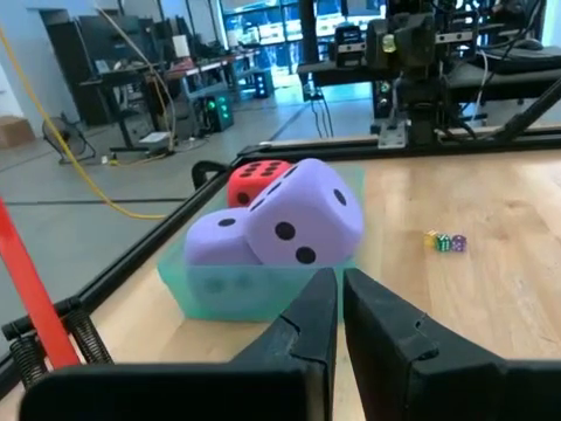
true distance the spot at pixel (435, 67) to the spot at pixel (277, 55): 439 centimetres
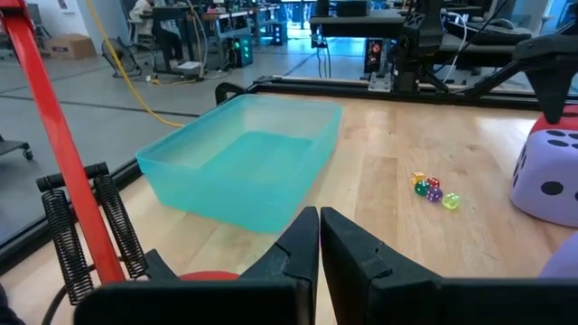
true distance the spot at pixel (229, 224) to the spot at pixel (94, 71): 570 centimetres
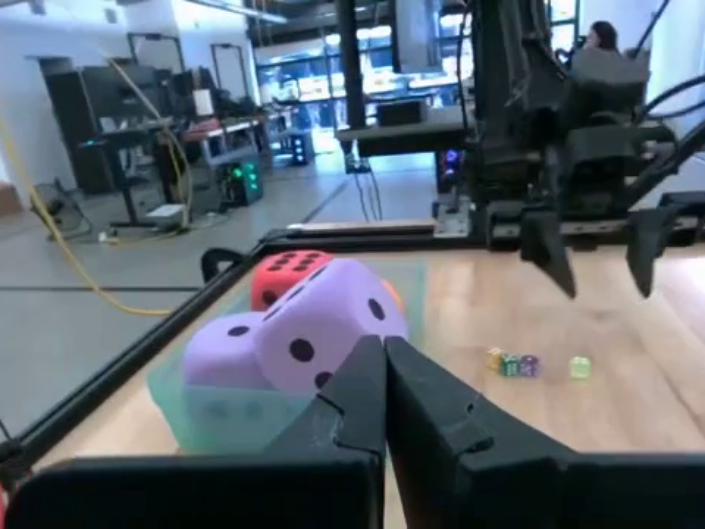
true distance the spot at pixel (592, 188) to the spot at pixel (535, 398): 20 centimetres
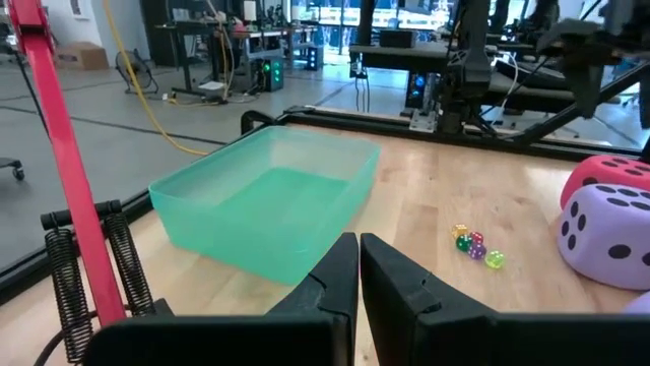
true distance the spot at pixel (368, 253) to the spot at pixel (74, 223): 14 centimetres
